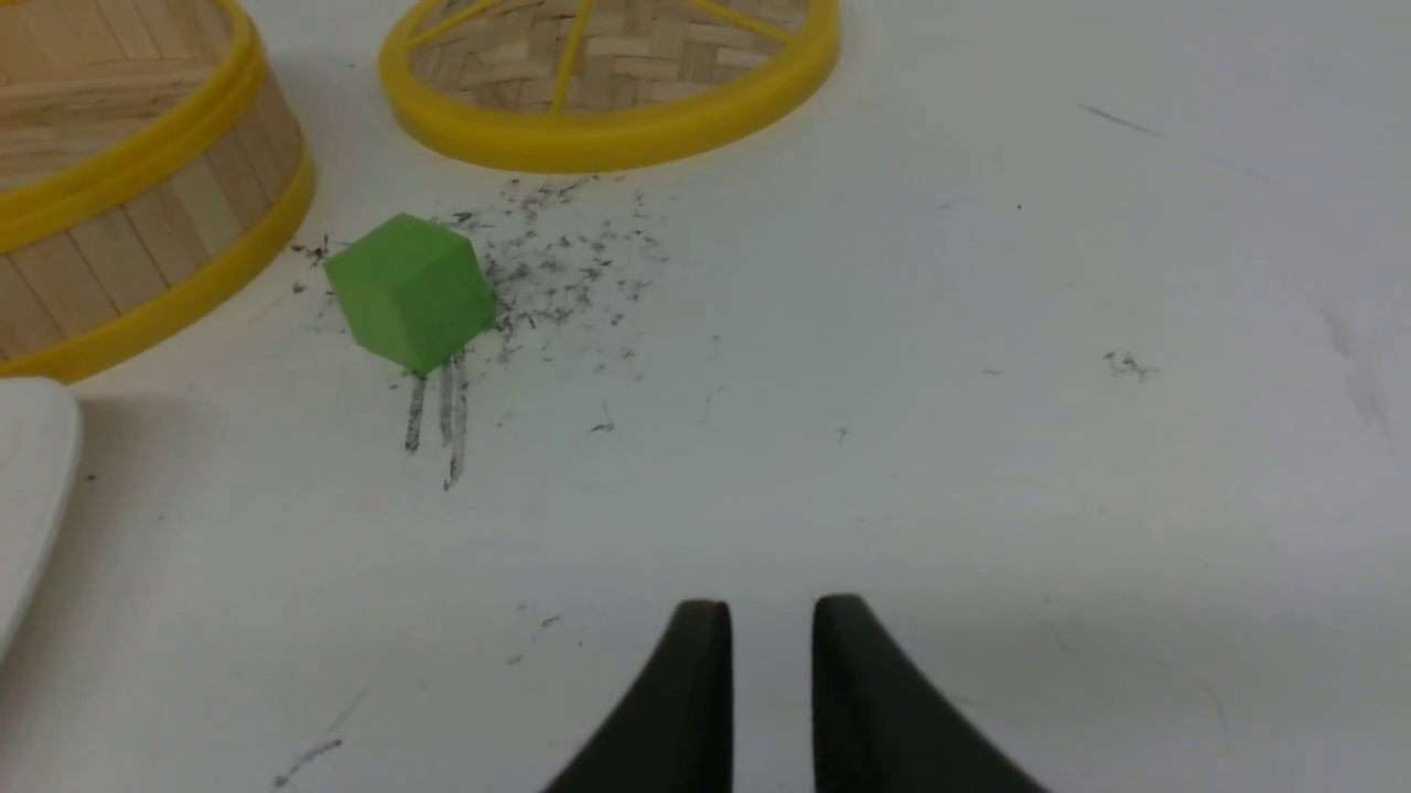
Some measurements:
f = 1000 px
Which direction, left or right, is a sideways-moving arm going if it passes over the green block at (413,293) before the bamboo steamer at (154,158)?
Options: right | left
left
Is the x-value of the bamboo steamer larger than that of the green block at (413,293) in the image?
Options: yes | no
no
